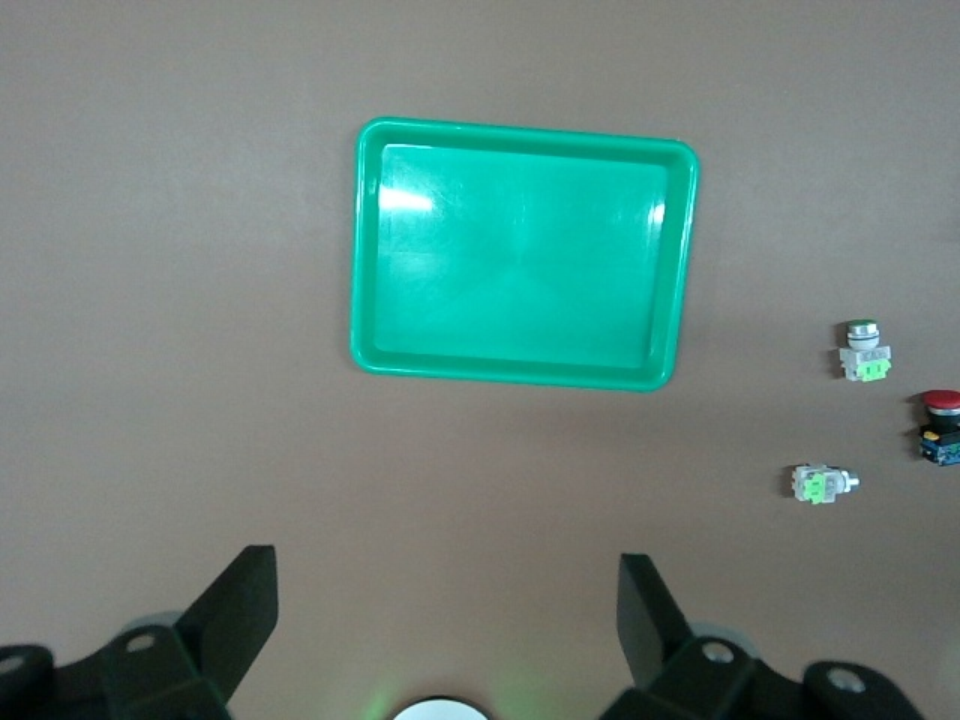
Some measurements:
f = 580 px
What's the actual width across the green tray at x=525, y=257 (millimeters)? 334 mm
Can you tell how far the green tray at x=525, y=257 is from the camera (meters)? 0.606 m
